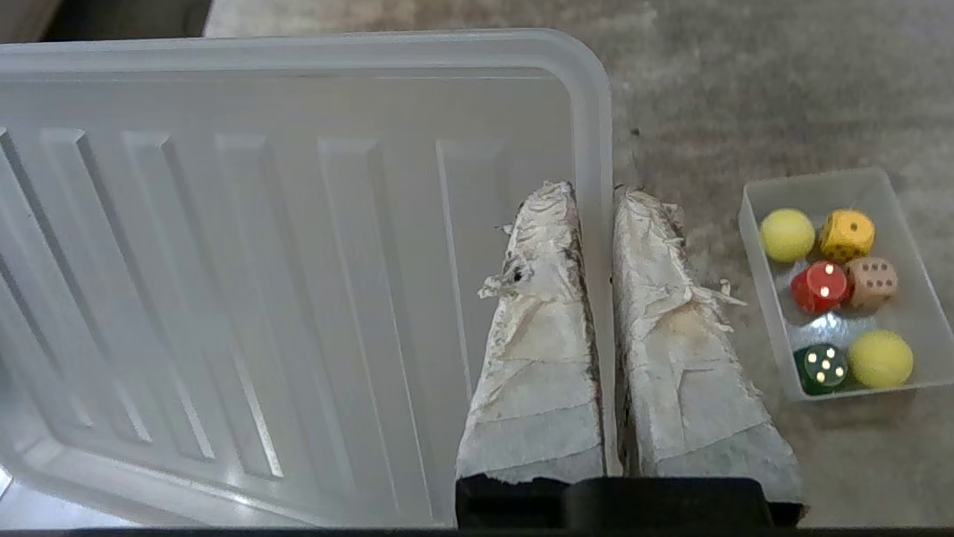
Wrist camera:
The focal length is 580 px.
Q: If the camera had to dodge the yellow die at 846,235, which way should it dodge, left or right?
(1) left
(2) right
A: (1)
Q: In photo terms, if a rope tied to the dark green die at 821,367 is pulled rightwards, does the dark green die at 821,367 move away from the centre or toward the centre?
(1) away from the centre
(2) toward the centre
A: (1)
